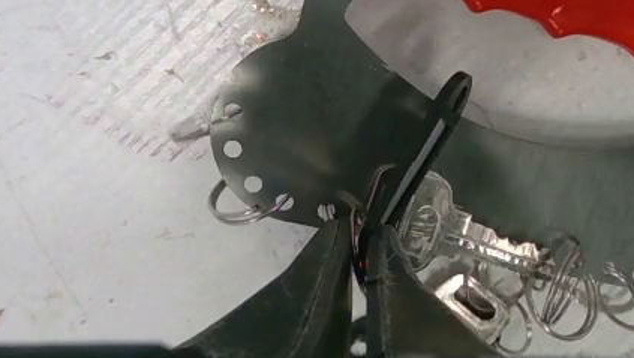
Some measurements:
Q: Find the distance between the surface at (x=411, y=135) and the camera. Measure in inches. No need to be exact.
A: 7 in.
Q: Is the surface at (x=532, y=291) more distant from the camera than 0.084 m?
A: Yep.
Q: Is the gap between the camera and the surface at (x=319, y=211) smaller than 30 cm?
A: Yep.
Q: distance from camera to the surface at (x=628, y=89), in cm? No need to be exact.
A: It's 17 cm away.
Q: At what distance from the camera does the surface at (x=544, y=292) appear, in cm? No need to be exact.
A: The depth is 19 cm.
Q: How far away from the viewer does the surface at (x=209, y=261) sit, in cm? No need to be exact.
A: Roughly 19 cm.
